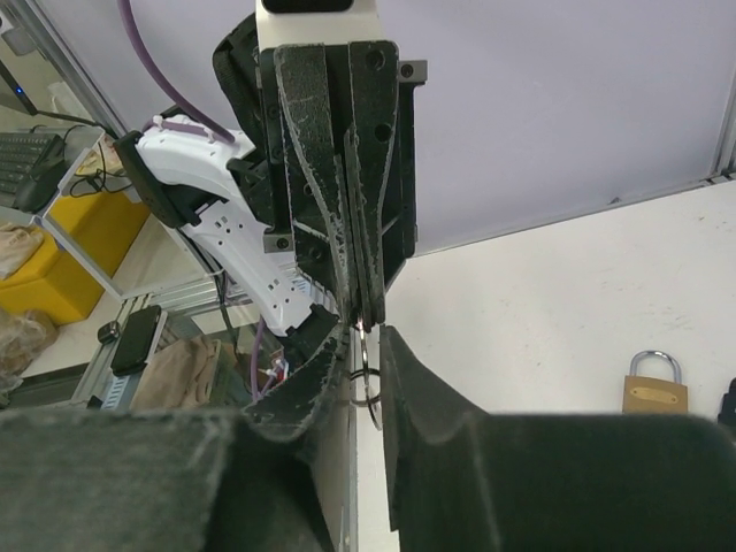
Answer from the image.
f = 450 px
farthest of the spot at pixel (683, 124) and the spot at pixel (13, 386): the spot at pixel (13, 386)
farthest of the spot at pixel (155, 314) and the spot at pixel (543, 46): the spot at pixel (155, 314)
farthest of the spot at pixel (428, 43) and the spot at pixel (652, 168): the spot at pixel (652, 168)
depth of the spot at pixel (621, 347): 24.2 in
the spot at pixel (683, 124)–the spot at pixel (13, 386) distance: 113.8 in
